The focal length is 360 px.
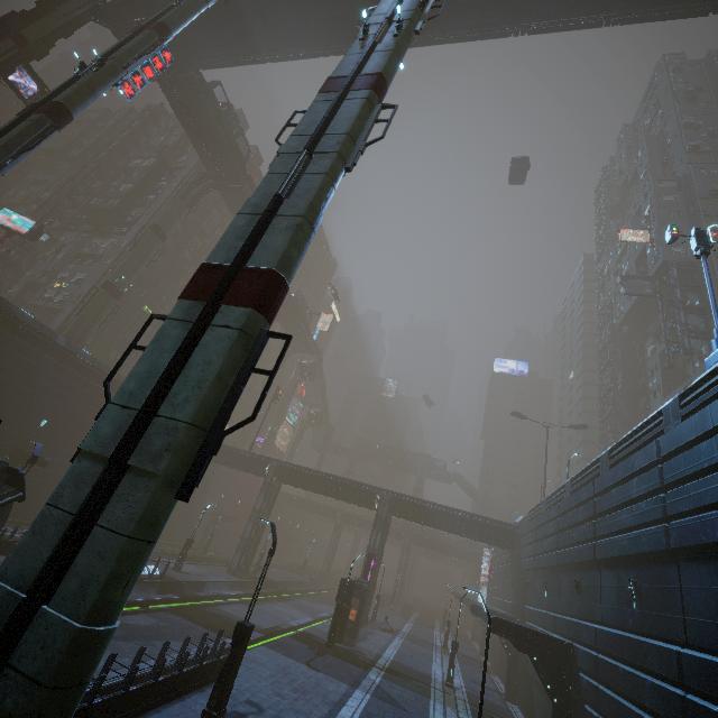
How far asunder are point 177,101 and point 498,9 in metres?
31.9

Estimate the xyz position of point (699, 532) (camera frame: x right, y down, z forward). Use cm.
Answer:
(904, 460, 953)

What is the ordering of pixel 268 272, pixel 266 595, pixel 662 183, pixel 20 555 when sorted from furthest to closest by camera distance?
1. pixel 662 183
2. pixel 266 595
3. pixel 268 272
4. pixel 20 555

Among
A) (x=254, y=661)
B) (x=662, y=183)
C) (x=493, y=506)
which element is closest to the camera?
(x=254, y=661)

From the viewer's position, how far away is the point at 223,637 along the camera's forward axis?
72.1 ft

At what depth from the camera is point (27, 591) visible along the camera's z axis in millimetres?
5238

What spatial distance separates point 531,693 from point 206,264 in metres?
30.4

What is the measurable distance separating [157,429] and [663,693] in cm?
1478

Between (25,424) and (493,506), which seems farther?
(493,506)

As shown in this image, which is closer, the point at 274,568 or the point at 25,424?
the point at 25,424

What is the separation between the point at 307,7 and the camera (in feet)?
94.2

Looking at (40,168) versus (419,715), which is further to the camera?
(40,168)

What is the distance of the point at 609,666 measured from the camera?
12977 millimetres

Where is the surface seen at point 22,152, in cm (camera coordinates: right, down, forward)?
(-1420, -875, 1517)

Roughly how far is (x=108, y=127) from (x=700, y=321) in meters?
89.2

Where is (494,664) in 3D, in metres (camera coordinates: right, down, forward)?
(13.38, 30.26, 35.53)

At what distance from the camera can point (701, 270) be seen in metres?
37.1

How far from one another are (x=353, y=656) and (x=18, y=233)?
46.5 meters

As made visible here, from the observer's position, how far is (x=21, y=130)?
15.5m

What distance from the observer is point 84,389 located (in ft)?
108

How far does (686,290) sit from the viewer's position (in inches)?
1449

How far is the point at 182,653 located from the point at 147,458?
1145cm

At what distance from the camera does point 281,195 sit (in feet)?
29.9
